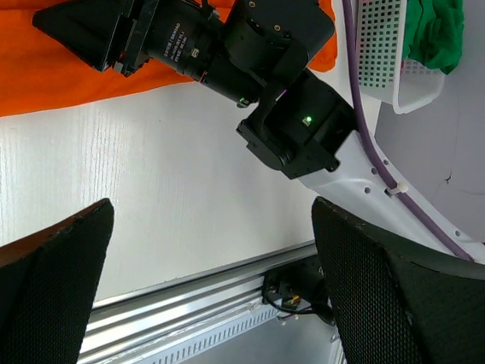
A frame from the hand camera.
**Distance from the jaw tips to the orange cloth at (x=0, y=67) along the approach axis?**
Still 6.8 inches.

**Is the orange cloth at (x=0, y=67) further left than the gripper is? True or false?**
true

